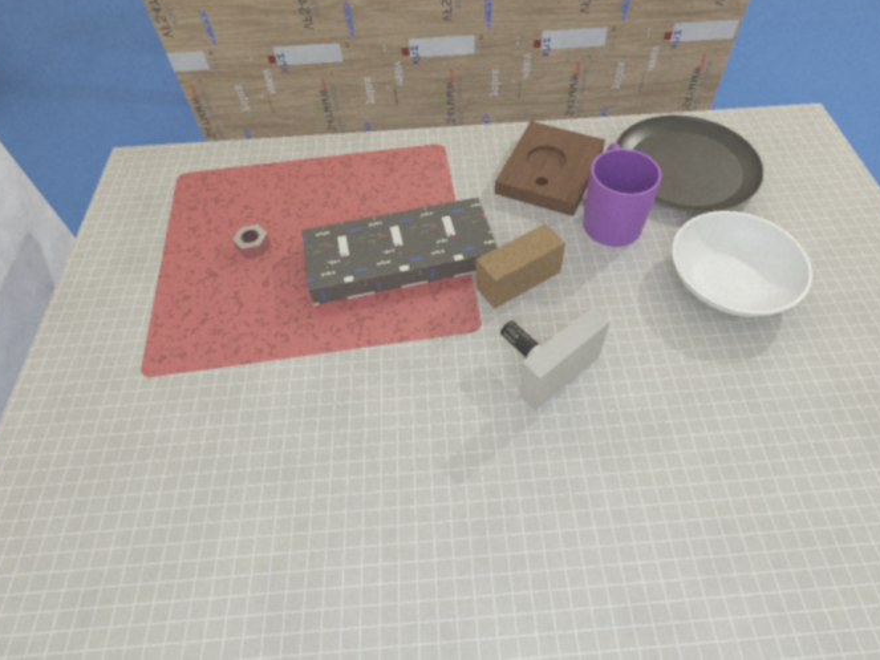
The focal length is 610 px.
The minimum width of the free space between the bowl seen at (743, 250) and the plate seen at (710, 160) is 2.5cm.
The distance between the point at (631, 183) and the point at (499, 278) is 20.6cm.
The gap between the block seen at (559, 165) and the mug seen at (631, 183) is 1.0cm.
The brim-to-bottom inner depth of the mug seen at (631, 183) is 7.4cm.
